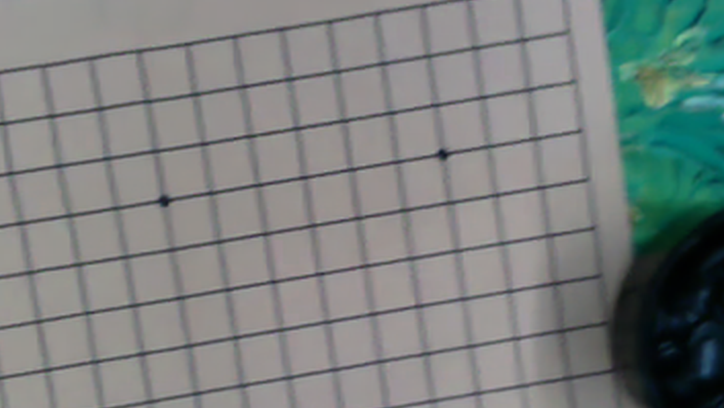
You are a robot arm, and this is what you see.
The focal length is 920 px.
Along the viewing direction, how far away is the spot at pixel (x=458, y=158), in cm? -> 45.2 centimetres.
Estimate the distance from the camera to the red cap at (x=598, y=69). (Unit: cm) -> No red cap in this image.
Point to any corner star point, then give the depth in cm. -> (x=441, y=156), 45.2 centimetres
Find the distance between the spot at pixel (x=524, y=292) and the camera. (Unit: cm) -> 45.6 centimetres.
